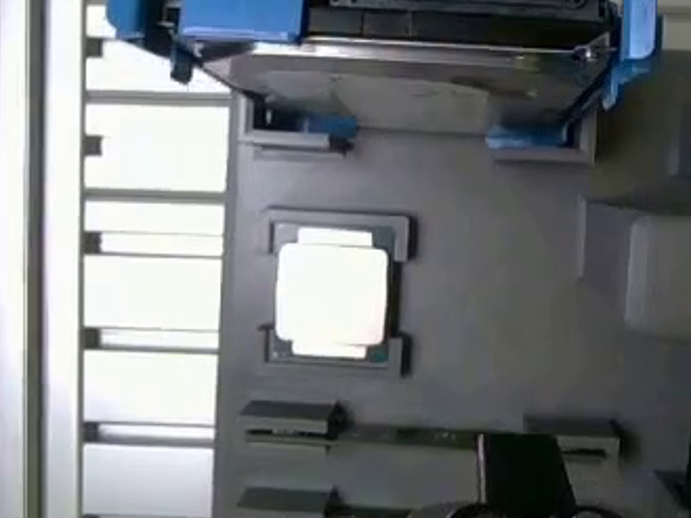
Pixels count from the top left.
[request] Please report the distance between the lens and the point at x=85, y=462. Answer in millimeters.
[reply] 366mm
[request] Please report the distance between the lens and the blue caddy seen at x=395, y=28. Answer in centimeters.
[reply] 17.7cm
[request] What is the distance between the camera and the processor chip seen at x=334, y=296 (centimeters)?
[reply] 32.1cm
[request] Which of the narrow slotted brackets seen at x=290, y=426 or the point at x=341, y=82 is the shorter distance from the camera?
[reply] the point at x=341, y=82
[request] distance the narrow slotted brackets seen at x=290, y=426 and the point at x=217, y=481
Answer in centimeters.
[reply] 5.2cm
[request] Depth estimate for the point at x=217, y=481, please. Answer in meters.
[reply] 0.351m
